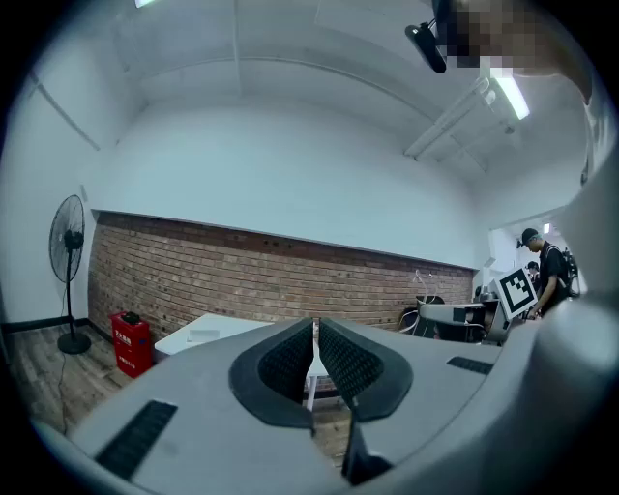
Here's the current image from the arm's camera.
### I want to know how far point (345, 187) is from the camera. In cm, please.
about 122 cm

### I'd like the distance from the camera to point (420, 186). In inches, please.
about 58 in

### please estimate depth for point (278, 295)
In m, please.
about 1.09 m

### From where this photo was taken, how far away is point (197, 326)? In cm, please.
about 69 cm

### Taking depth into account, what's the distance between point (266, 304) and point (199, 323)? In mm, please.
about 491 mm

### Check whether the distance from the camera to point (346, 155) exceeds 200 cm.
nope

